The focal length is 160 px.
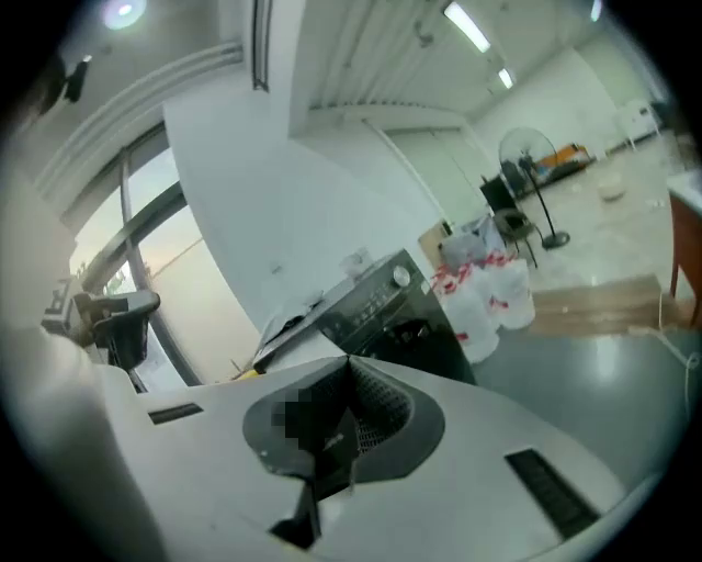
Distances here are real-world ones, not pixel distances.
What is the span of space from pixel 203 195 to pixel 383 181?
178.9cm

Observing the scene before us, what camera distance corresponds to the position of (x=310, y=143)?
1.461m

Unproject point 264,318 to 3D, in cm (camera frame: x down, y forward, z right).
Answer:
(31.2, 115.3, -64.2)

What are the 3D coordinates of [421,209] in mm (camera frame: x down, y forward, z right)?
(-821, 1822, 859)

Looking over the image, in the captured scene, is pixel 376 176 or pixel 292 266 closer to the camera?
pixel 292 266

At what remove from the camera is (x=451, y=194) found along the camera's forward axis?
2406mm

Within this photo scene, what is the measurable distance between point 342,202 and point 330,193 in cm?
14.1

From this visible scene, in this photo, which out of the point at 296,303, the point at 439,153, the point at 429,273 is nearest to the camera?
the point at 296,303

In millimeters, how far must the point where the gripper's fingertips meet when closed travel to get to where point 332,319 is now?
330

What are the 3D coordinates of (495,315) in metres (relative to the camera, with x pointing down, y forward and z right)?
(0.265, 0.922, 1.006)

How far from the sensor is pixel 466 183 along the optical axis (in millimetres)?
2683

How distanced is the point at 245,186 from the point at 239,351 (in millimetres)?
1501

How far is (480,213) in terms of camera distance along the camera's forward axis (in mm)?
2689

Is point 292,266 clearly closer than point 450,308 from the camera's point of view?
No

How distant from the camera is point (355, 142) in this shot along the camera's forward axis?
1.657 m

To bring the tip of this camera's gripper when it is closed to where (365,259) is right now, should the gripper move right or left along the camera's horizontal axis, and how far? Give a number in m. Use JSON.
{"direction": "right", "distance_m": 0.072}

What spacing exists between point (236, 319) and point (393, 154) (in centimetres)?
260.5

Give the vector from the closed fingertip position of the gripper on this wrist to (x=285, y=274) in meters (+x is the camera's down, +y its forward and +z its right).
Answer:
(-0.072, 1.138, -0.495)

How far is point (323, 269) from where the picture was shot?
1.345 m

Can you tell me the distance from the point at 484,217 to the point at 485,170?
3532 millimetres

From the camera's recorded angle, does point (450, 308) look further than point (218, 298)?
No

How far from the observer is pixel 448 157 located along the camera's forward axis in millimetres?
2625

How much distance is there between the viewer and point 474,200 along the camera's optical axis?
105.42 inches

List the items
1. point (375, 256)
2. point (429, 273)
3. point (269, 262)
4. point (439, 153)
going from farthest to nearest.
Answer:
point (439, 153) > point (429, 273) > point (375, 256) > point (269, 262)

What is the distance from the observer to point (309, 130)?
1477 millimetres

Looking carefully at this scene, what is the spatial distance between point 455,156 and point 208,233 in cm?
442.4

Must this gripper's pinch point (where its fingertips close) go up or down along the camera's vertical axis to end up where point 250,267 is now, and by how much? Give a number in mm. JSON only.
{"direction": "up", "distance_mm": 131}
